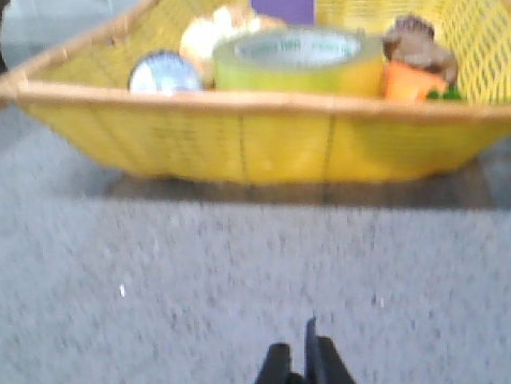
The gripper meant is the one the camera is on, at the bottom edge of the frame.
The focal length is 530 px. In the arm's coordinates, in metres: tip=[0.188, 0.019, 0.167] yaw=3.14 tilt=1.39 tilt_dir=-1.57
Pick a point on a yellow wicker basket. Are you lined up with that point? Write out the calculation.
Yellow wicker basket: at (244, 137)
Where the gripper would land if it went straight down: below the picture
Gap right in the picture: about -0.027 m
Gap up in the picture: about 0.179 m
Picture right, in the arm's axes = (cos(yaw), sin(yaw)) = (cos(3.14), sin(3.14)) = (-1.000, 0.002)
Picture up, in the arm's axes = (-sin(yaw), cos(yaw)) = (-0.002, -1.000)
Move = gap right * picture right + gap up * picture up = -0.027 * (-1.000, 0.002) + 0.179 * (-0.002, -1.000) = (0.027, -0.179) m
New position = tip + move = (0.188, 0.019) + (0.027, -0.179) = (0.215, -0.160) m
Length of the move = sqrt(0.027^2 + (-0.179)^2) = 0.181 m
Lined up (within 0.02 m)? 0.181 >= 0.02, so no
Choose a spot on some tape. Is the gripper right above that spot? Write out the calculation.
Tape: at (289, 56)
Where the gripper would land if it went straight down: below the picture
Gap right in the picture: about -0.004 m
Gap up in the picture: about 0.320 m
Picture right, in the arm's axes = (cos(yaw), sin(yaw)) = (cos(3.14), sin(3.14)) = (-1.000, 0.002)
Picture up, in the arm's axes = (-sin(yaw), cos(yaw)) = (-0.002, -1.000)
Move = gap right * picture right + gap up * picture up = -0.004 * (-1.000, 0.002) + 0.320 * (-0.002, -1.000) = (0.003, -0.320) m
New position = tip + move = (0.188, 0.019) + (0.003, -0.320) = (0.191, -0.301) m
Length of the move = sqrt(0.003^2 + (-0.320)^2) = 0.320 m
Lined up (within 0.02 m)? 0.320 >= 0.02, so no
